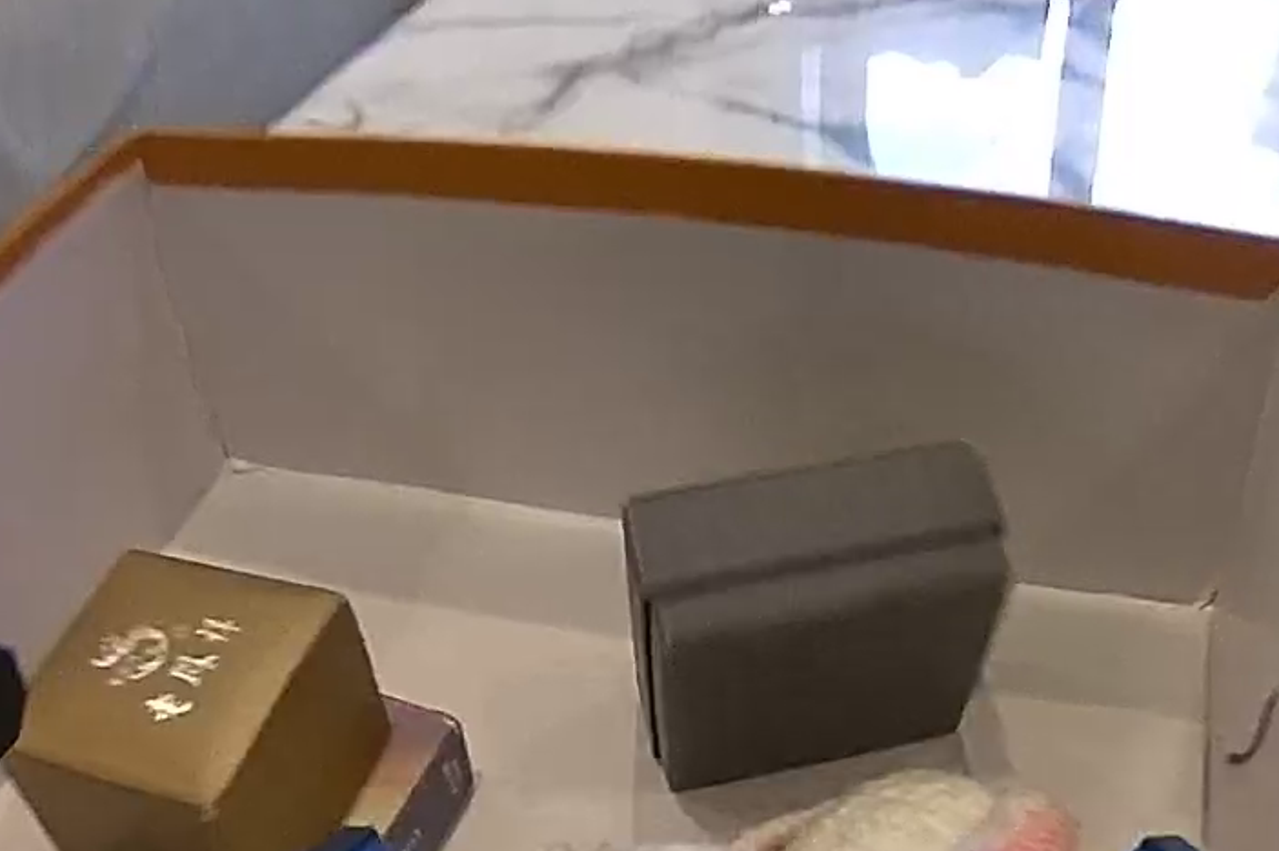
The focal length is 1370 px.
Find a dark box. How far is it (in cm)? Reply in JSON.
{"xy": [810, 611], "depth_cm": 26.6}
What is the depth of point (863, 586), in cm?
26.6
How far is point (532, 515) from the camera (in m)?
0.37
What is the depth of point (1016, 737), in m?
0.32
